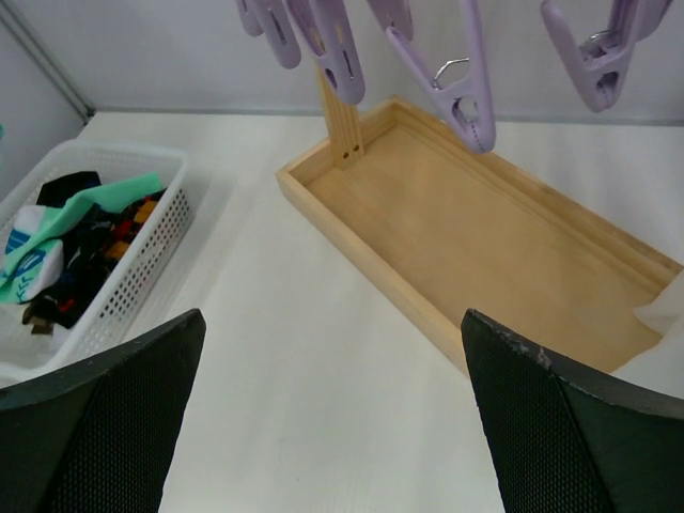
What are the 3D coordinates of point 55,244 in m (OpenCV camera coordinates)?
(-0.370, -0.021, 0.534)

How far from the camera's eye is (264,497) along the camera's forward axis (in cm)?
42.6

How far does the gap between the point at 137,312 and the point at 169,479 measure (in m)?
0.229

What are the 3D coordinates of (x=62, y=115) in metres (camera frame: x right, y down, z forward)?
(-0.603, -0.311, 0.894)

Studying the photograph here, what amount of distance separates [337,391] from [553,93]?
0.546 meters

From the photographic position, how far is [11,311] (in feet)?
1.971

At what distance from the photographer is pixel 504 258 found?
52.7cm

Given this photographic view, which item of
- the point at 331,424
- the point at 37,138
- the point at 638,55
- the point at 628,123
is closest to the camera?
the point at 331,424

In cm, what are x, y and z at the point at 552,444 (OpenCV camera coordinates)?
(4.5, 3.9, 8.9)

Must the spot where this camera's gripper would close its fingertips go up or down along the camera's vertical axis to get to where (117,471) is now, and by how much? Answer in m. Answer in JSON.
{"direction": "down", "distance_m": 0.027}

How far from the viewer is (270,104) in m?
0.798

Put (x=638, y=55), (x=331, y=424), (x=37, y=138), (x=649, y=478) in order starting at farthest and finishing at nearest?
(x=37, y=138) > (x=638, y=55) > (x=331, y=424) > (x=649, y=478)

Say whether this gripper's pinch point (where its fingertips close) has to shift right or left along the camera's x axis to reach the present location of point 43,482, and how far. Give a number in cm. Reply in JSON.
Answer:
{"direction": "left", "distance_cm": 4.6}

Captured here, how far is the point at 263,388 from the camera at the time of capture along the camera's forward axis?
1.609 ft

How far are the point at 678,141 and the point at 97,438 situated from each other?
0.762m

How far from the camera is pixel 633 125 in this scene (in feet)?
2.041

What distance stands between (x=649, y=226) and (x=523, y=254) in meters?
0.165

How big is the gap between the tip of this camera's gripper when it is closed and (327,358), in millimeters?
362

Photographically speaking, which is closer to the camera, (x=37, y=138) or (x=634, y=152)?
(x=634, y=152)

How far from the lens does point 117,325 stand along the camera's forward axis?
0.536 m

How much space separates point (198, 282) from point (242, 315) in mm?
94

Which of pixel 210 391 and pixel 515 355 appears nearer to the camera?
pixel 515 355

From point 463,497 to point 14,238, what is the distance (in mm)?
649

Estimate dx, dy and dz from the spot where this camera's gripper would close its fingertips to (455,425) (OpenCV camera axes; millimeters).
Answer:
(122, 152, 285)

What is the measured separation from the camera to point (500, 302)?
0.496 m

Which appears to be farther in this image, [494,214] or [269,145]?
[269,145]

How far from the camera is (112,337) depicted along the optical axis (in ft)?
1.749
